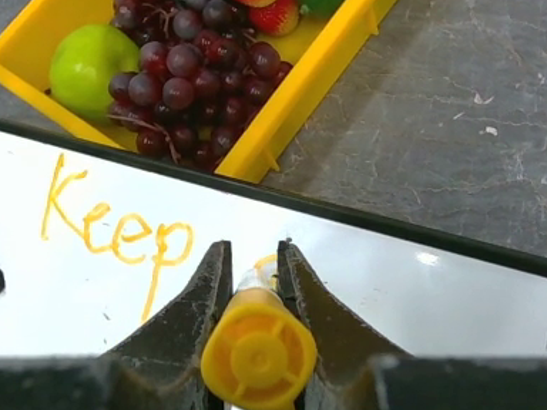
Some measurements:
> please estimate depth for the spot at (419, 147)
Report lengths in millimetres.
368
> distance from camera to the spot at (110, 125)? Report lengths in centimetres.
40.7
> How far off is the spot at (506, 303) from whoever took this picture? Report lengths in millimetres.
194
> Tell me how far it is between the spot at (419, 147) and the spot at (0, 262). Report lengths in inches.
10.3
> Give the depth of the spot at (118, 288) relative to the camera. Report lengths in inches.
10.2
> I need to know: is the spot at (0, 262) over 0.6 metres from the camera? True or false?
false
